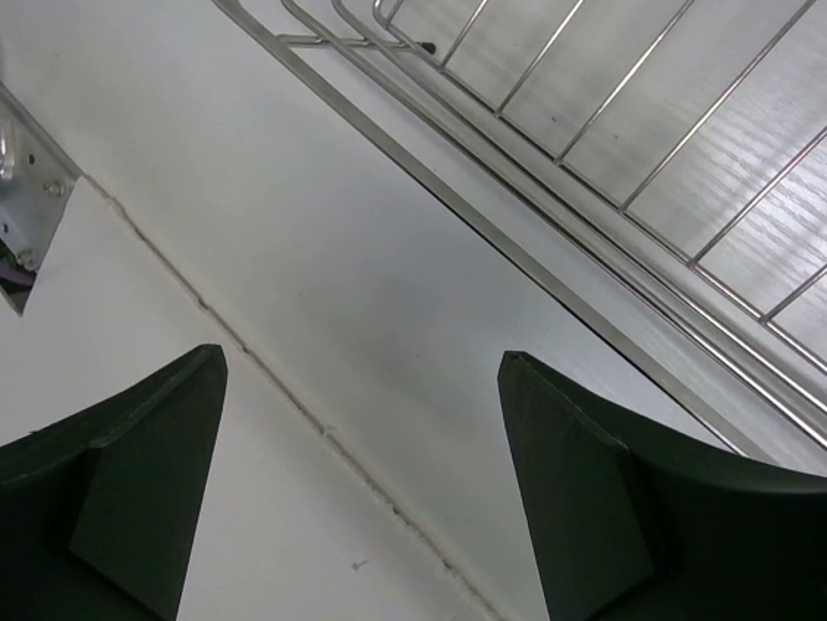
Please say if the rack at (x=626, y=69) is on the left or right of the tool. The rack at (x=626, y=69)? right.
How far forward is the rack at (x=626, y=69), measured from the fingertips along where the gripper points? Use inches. Roughly 5in ahead of the tips.
